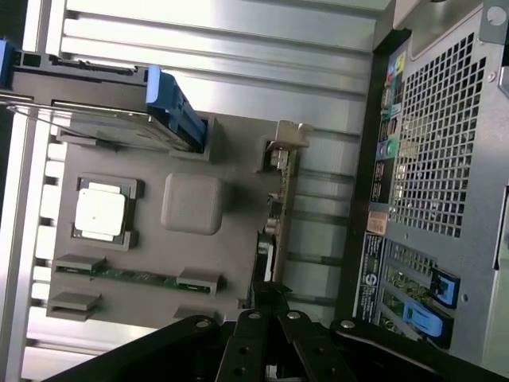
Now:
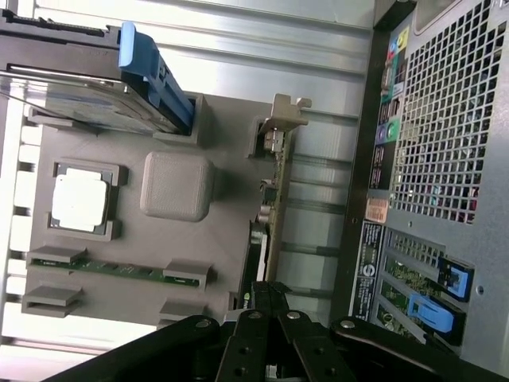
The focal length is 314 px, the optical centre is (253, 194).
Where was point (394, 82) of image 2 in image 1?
[392, 102]
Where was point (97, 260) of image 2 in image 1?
[115, 268]
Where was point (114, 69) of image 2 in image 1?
[141, 104]
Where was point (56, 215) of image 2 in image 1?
[78, 226]
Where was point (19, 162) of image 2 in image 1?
[45, 177]
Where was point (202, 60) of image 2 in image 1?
[213, 81]
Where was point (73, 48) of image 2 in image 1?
[106, 86]
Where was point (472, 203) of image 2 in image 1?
[459, 219]
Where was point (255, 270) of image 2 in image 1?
[262, 278]
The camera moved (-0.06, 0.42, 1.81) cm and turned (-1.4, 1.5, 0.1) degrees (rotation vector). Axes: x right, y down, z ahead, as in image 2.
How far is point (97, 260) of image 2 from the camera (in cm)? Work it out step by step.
Same point in image 1: (115, 268)
Lens distortion: small
With the camera's turn undone = (115, 268) rotated by (1.4, -1.5, -0.1) degrees = (106, 261)
Parallax in x = 106 − 97 = 9 px, too small to triangulate
Depth ≈ 27.0 cm
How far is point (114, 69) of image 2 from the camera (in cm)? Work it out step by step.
Same point in image 1: (141, 104)
Lens distortion: small
With the camera's turn undone = (141, 104) rotated by (1.4, -1.5, -0.1) degrees = (131, 95)
Parallax in y = 95 − 69 = 26 px
Pixels from centre = 95 − 194 = -99 px
Depth = (focal length × move down − pixels from centre × move ahead) ÷ parallax = (314 × 0.42 − (-99) × 1.81) ÷ 26 = (131.88 − (-179.19)) ÷ 26 = 311.07 ÷ 26 = 12.0 cm
